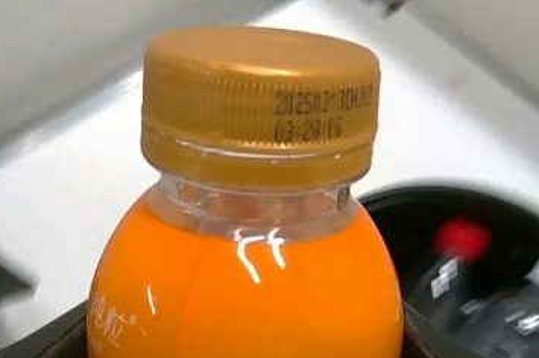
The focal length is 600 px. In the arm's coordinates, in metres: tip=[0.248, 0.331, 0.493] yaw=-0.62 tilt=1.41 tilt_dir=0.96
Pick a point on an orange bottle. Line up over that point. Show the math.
Orange bottle: at (245, 305)
Where the gripper would land: (248, 304)
Offset right in the image ≈ 0.004 m
Offset up in the image ≈ -0.022 m
Image right, in the arm's axes = (cos(yaw), sin(yaw)) = (cos(-0.62), sin(-0.62)) = (0.814, -0.581)
Image up, in the arm's axes = (-sin(yaw), cos(yaw)) = (0.581, 0.814)
Move = offset right × image right + offset up × image up = 0.004 × (0.814, -0.581) + (-0.022) × (0.581, 0.814) = (-0.010, -0.020) m
Goal = tip + move = (0.248, 0.331) + (-0.010, -0.020) = (0.238, 0.311) m
Length of the move = √((-0.010)² + (-0.020)²) = 0.022 m
Lined up to begin with (within 0.02 m)? 0.022 ≥ 0.02, so no
